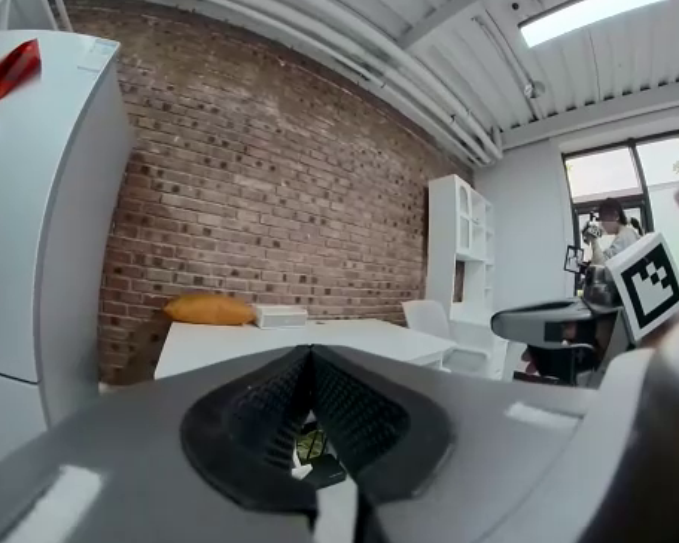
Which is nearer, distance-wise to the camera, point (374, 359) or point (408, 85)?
point (374, 359)

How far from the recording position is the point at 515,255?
2.429 m

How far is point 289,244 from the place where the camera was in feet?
3.993

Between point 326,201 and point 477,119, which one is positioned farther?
point 477,119

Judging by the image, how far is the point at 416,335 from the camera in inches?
49.25

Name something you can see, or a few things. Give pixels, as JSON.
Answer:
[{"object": "desk", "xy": [285, 341]}]

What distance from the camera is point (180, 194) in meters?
0.850

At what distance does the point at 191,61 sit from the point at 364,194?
1401 millimetres

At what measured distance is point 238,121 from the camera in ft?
3.197

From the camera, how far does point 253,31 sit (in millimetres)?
933

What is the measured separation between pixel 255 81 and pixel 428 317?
1.922 meters

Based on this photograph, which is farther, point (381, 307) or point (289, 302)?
point (381, 307)

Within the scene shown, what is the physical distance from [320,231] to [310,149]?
527 millimetres

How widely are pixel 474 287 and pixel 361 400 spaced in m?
2.665

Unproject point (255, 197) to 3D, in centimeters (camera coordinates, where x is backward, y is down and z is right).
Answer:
(-107.6, -38.6, -43.8)

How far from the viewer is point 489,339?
1464mm

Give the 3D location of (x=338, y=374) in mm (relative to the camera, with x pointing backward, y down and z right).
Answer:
(-94, 44, 0)

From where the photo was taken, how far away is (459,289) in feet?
8.047
